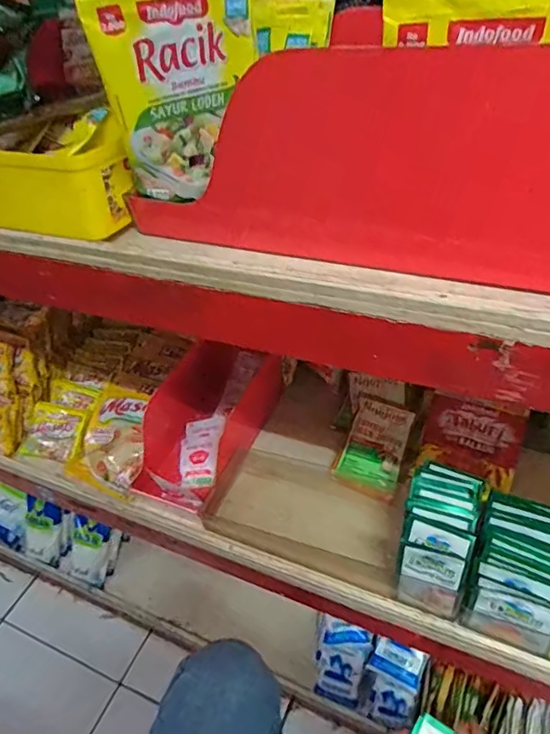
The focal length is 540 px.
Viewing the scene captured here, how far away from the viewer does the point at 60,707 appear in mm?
1074

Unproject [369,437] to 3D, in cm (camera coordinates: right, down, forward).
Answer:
(12.4, 9.2, 70.9)

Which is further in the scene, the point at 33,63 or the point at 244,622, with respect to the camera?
the point at 244,622

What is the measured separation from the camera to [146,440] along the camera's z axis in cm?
71.9

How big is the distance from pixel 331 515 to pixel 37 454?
43.1 centimetres

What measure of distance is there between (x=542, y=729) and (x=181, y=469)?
624mm

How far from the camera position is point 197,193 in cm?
36.1

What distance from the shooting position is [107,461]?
727mm

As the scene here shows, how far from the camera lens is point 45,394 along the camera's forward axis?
822 millimetres

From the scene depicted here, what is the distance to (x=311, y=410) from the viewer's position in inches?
36.79

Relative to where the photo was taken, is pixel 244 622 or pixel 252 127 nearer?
pixel 252 127

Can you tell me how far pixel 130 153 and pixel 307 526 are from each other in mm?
479

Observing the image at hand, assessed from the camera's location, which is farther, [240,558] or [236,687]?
[240,558]

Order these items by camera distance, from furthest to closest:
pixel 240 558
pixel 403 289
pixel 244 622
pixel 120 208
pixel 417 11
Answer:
pixel 244 622
pixel 240 558
pixel 120 208
pixel 403 289
pixel 417 11

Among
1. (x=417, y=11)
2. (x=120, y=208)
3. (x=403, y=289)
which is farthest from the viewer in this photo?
(x=120, y=208)

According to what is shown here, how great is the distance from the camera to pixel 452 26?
25.7 cm

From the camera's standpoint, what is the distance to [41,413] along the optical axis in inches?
31.78

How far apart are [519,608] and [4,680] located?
1.049 meters

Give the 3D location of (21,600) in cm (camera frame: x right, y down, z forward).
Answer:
(-53.2, 49.1, 113.6)

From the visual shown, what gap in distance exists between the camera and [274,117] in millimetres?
320

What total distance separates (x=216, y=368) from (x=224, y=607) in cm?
47.6

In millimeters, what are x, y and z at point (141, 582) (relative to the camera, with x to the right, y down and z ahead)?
(-264, 427, 1071)

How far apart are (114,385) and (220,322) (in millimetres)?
472
